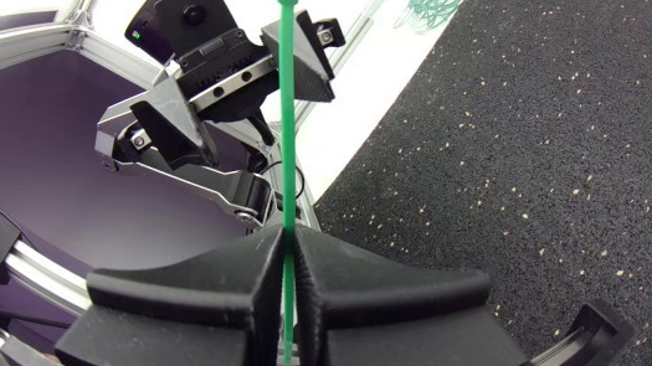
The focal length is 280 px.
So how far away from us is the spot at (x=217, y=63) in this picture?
15.6 centimetres

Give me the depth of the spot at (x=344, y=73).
72.4 centimetres

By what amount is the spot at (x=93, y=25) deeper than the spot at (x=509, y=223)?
27.9 centimetres

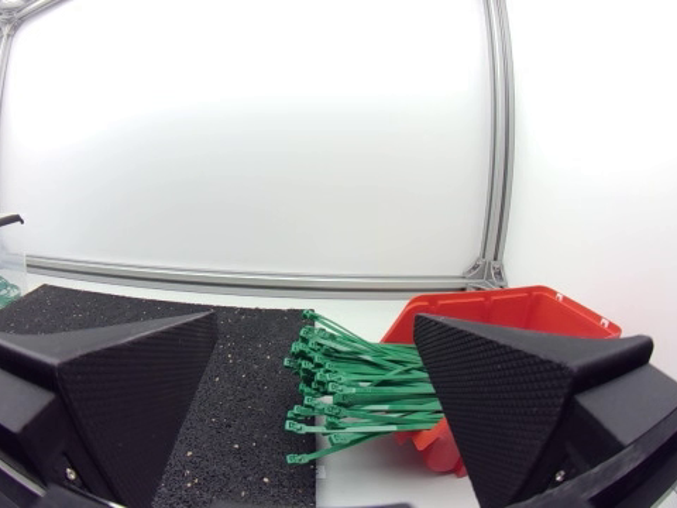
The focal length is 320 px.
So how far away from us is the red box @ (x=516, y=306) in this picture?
33.9 centimetres

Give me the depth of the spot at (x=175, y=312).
47.1 centimetres

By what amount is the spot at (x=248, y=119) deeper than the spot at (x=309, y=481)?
34.8 centimetres

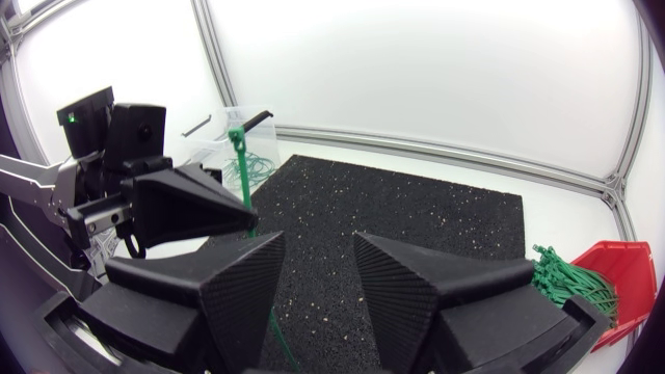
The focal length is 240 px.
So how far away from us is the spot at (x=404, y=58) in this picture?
47.7 centimetres

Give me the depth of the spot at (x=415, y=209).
42.7 centimetres

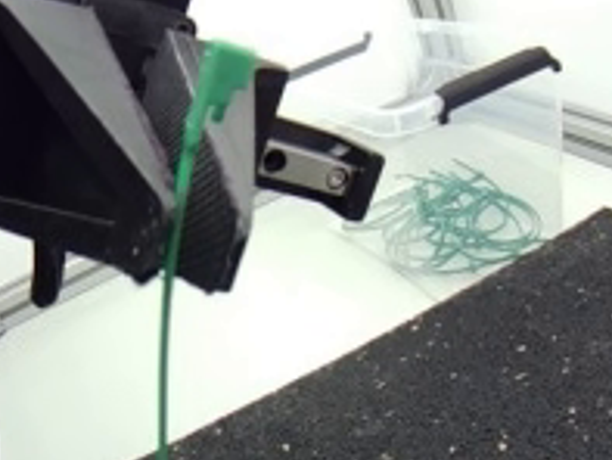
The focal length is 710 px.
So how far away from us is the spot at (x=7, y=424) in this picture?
58.8 centimetres

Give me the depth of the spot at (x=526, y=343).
47.8 centimetres

